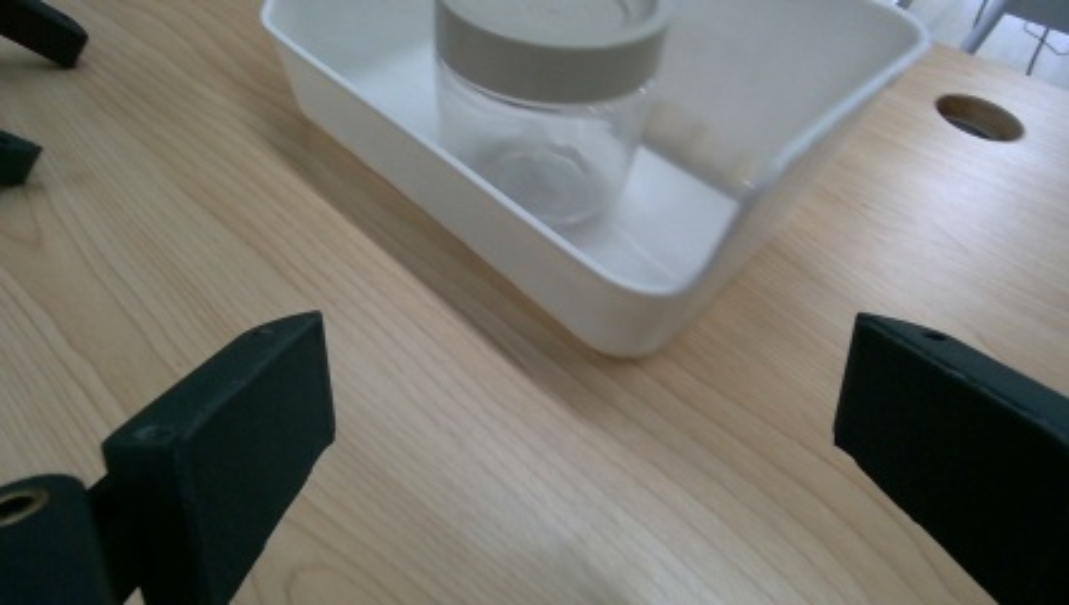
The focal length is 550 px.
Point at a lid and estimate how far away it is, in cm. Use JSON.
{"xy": [550, 51], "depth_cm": 15.7}
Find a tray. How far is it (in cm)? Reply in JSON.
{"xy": [777, 69], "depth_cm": 22.7}
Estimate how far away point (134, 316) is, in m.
0.20
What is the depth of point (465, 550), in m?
0.16
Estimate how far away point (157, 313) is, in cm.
19.7
